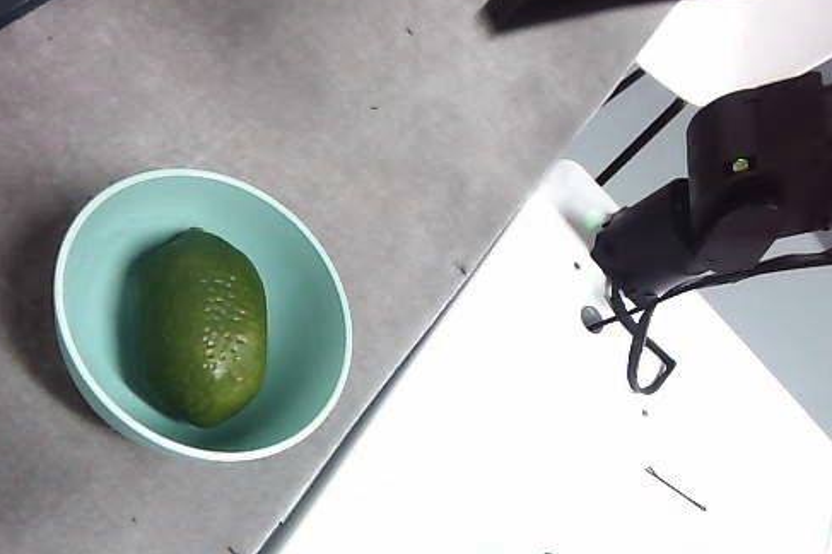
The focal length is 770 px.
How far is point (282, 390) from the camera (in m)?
0.331
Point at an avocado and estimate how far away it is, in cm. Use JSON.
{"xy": [193, 329], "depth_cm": 29.7}
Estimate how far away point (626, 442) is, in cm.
48.7
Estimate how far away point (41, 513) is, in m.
0.297
